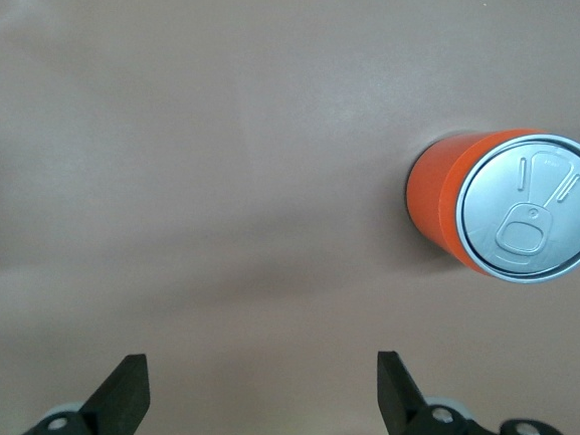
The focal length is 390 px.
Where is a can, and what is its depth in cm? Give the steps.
Pixel: (511, 200)
Opposite edges: (507, 131), (507, 279)
Span in pixels = 279 - 131 = 148 px
Physical span ≈ 16.7 cm
Depth = focal length × physical span / span in pixels = 390 × 16.7 / 148 = 44.0 cm
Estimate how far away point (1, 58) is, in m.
0.635
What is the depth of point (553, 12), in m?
0.565
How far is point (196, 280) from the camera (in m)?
0.679
